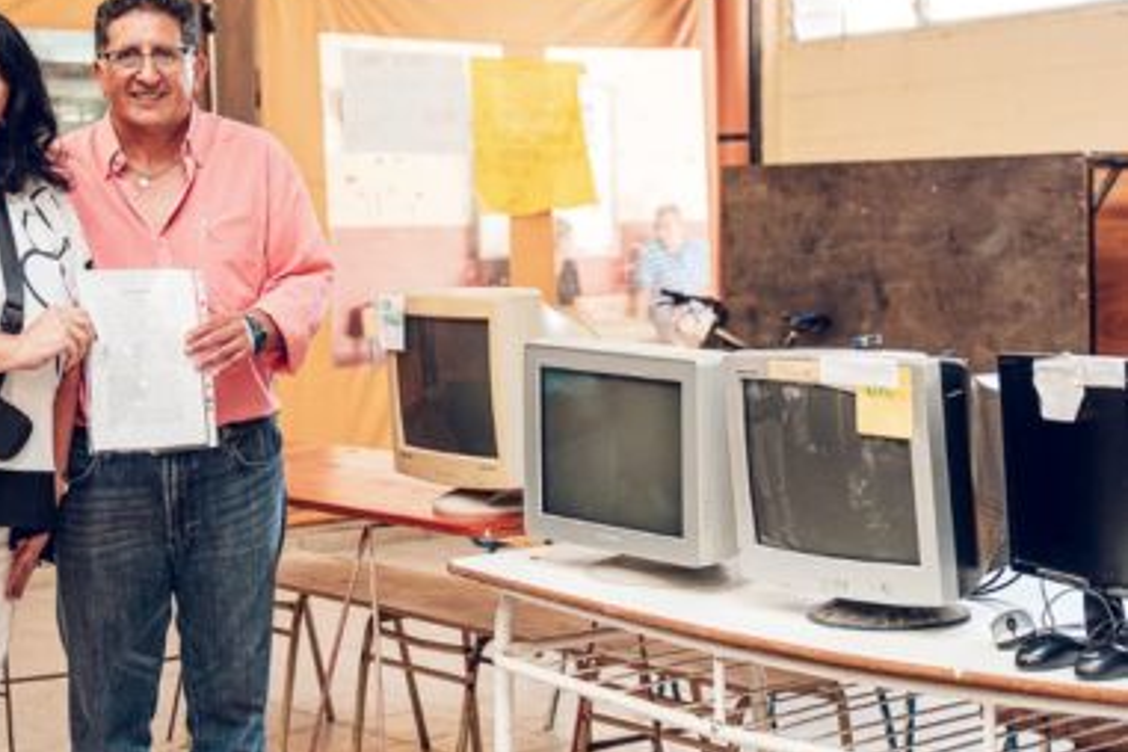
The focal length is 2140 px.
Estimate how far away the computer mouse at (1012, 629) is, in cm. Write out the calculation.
Edges: (989, 629), (1036, 629)
Real span ≈ 6.4 cm
Span in the image = 1036 - 989 = 47 px
Depth = focal length * real span / span in the image = 2140 * 6.4 / 47 = 291.4 cm
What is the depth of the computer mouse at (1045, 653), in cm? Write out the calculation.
Edges: (1014, 655), (1085, 645)
Real span ≈ 9.2 cm
Span in the image = sqrt((1085 - 1014)^2 + (655 - 645)^2) = 72 px
Depth = focal length * real span / span in the image = 2140 * 9.2 / 72 = 273.4 cm
